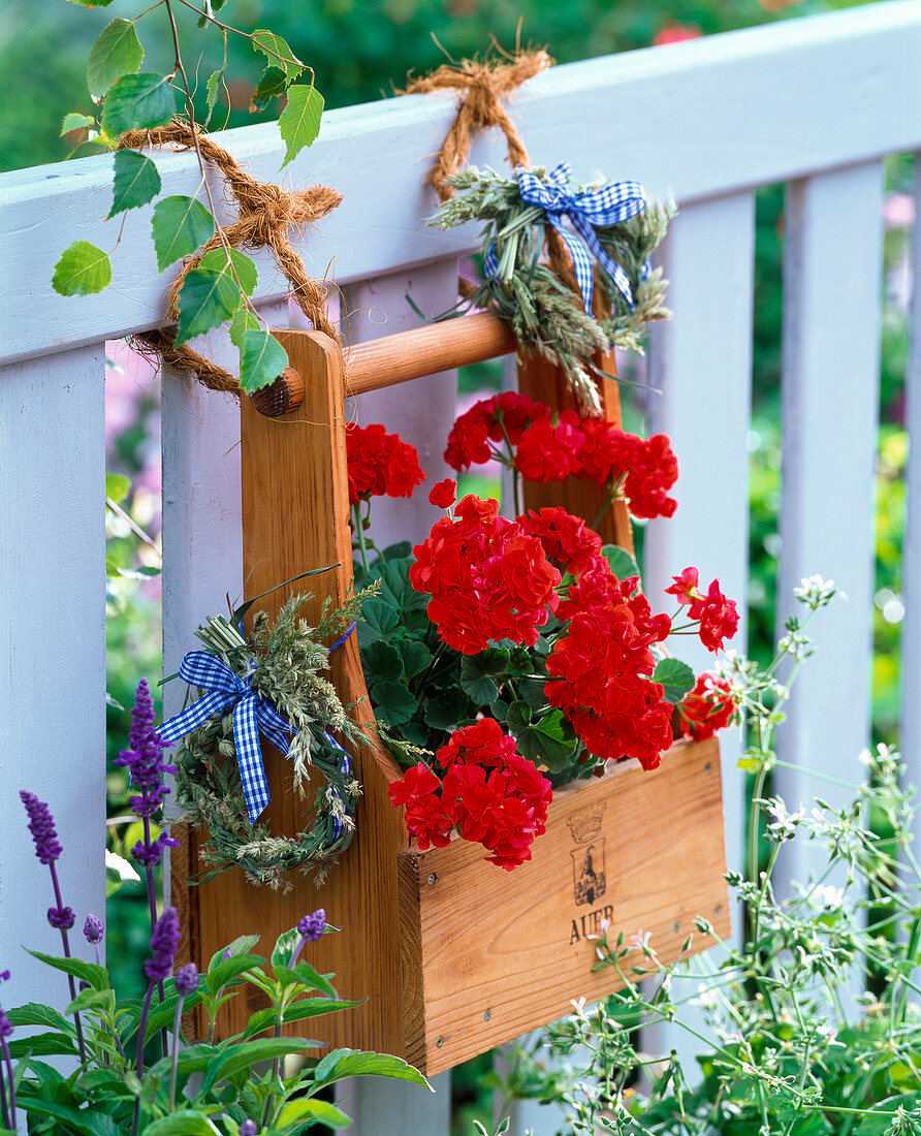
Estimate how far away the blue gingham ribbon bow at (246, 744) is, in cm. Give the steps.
Endpoints: (183, 658), (287, 754)
Actual size: about 8.4 cm
Size in pixels = sqrt((287 - 183)^2 + (754 - 658)^2) = 142 px
Focal length: about 3630 px
Distance = focal length * actual size / size in pixels = 3630 * 8.4 / 142 = 214.7 cm
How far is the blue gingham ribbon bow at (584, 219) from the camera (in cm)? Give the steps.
Endpoints: (516, 169), (631, 308)
Actual size: about 11.5 cm
Size in pixels = sqrt((631 - 516)^2 + (308 - 169)^2) = 180 px
Distance = focal length * actual size / size in pixels = 3630 * 11.5 / 180 = 231.9 cm
